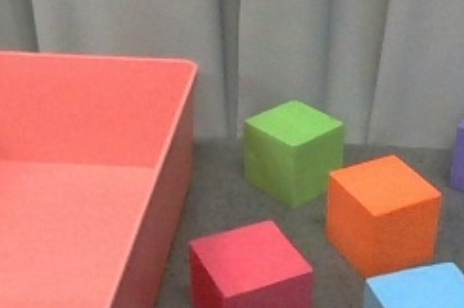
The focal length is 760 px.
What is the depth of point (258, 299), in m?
0.458
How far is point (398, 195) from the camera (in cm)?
54.5
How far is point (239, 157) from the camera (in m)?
0.695
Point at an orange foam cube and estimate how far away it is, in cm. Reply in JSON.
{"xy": [381, 206], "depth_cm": 53.1}
